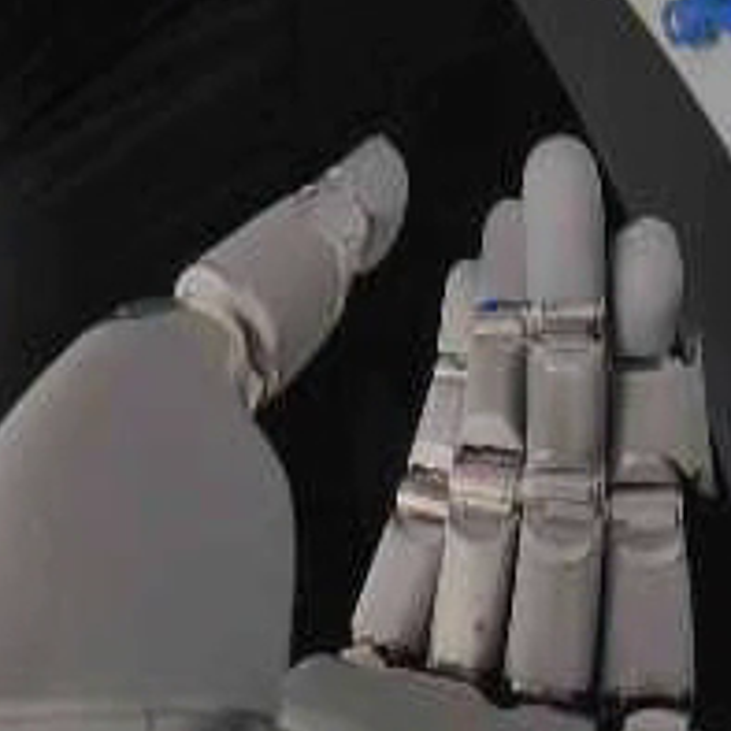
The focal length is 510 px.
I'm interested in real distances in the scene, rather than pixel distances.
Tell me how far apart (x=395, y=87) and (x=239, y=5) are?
0.478 metres

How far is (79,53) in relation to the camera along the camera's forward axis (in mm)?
1107

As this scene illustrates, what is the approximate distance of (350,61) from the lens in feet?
2.688

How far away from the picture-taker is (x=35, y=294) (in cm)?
98.9

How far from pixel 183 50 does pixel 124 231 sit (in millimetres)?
385

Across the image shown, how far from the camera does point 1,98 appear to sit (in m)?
1.148

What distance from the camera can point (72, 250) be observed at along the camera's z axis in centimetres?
97.3

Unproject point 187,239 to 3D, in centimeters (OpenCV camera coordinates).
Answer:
(-31.2, -17.9, 84.2)

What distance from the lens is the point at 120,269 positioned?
890 millimetres

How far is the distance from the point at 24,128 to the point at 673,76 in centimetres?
163.7

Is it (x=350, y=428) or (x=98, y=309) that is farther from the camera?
(x=98, y=309)

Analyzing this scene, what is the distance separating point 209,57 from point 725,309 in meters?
1.036

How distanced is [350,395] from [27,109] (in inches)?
50.02

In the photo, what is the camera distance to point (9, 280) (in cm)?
105.5

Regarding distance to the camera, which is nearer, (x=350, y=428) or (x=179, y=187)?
(x=350, y=428)

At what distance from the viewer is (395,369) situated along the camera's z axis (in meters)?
0.654

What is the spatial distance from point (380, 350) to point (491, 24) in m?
0.470

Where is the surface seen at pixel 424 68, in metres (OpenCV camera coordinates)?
(0.099, -0.381, 0.758)

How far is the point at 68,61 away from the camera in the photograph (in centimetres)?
111.7

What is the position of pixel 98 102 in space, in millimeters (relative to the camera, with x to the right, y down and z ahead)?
(-675, -545, 1109)
